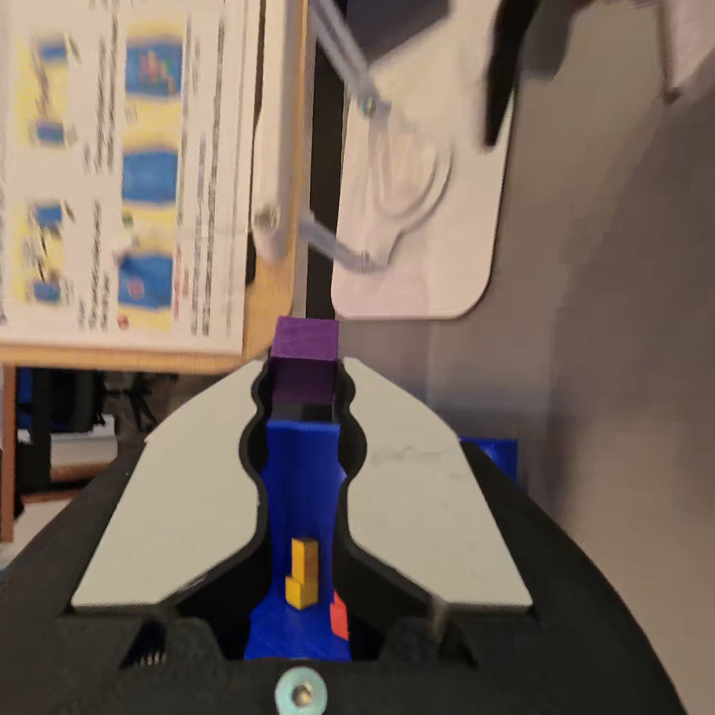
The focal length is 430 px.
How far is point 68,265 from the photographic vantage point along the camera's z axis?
230 millimetres

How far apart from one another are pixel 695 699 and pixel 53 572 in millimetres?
314

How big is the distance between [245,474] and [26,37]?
0.998 ft

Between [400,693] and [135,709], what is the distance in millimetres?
30

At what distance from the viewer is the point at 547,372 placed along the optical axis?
295 millimetres

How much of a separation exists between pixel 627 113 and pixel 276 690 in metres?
0.334

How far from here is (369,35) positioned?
1.436 feet

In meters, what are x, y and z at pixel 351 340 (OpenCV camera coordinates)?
(-0.012, -0.012, 0.423)

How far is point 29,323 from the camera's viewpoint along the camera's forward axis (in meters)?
0.227

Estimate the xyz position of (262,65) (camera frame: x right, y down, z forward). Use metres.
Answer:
(-0.055, -0.154, 0.242)

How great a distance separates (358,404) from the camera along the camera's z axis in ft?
0.345

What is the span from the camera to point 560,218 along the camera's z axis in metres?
0.301

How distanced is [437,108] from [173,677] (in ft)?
1.335

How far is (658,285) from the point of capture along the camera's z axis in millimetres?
262

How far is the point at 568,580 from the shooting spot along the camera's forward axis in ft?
0.219

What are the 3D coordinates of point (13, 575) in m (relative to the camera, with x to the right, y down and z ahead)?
(-0.054, 0.034, 0.056)

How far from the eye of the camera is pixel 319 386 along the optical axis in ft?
0.428
